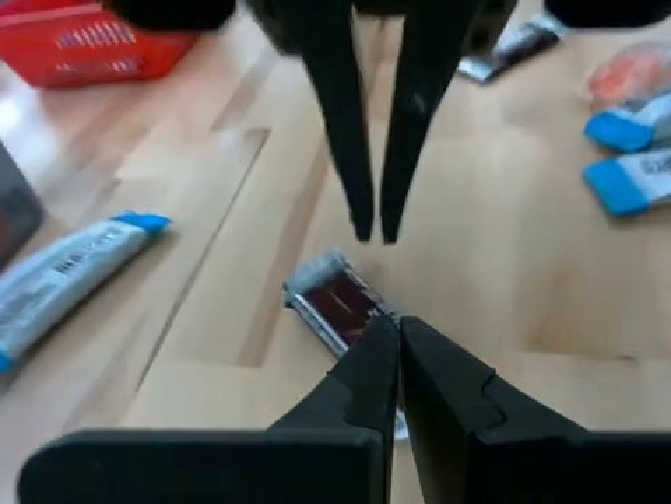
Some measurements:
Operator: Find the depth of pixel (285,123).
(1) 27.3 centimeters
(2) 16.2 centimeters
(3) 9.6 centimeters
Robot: (1)
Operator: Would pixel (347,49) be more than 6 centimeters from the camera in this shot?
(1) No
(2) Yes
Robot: (2)
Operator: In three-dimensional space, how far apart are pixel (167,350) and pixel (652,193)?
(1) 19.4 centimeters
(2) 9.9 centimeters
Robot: (1)
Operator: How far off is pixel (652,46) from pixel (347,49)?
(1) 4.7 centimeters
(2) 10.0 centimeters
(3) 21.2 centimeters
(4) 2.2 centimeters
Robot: (3)
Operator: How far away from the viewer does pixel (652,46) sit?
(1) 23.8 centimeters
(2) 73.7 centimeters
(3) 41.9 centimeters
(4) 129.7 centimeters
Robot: (1)
